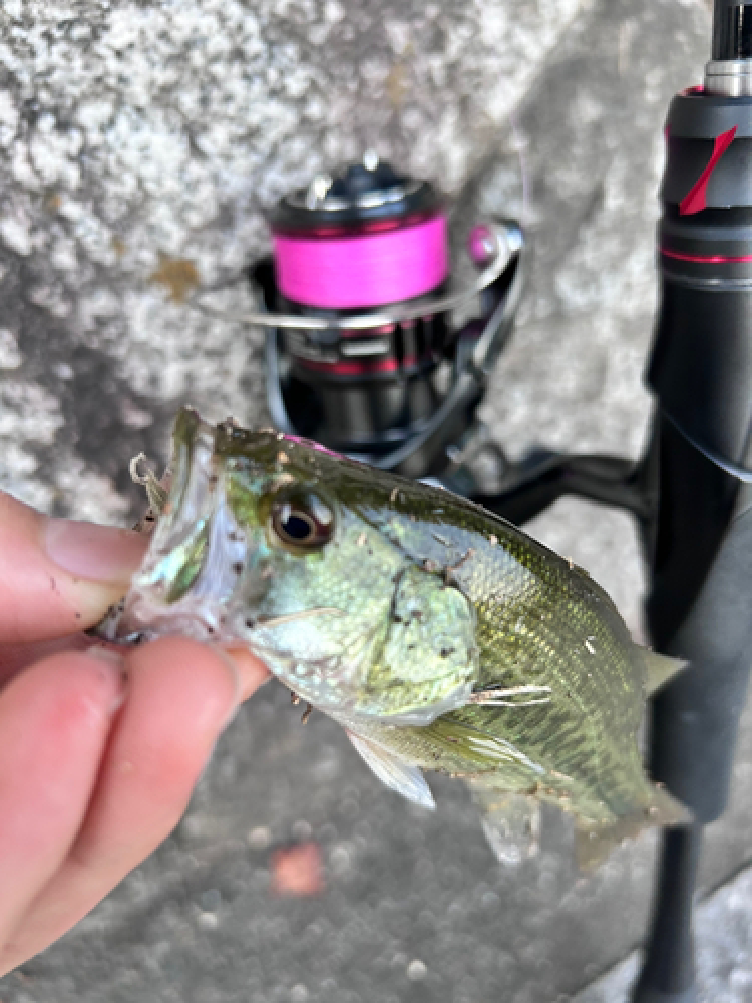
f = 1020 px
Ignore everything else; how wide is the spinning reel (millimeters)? Around 74 millimeters.
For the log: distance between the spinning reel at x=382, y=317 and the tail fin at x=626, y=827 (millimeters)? Around 124 millimeters.
